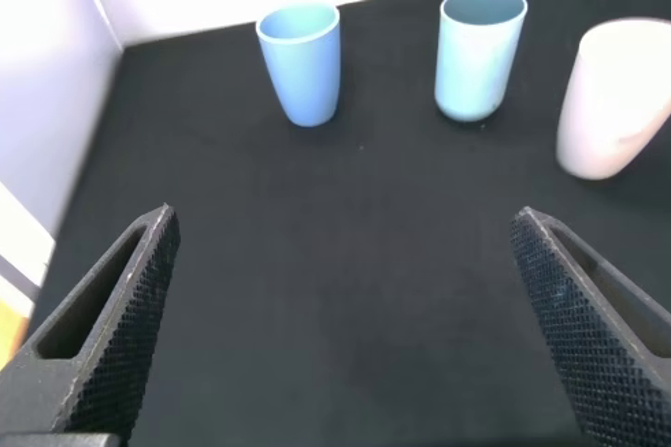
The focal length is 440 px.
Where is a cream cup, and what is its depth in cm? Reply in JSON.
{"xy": [627, 96], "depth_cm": 30.9}
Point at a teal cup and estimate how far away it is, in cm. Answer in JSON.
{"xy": [478, 58], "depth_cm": 37.9}
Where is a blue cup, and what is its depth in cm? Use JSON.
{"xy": [300, 62], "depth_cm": 40.2}
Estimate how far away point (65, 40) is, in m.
0.531
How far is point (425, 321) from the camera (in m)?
0.314
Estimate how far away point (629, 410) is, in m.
0.077
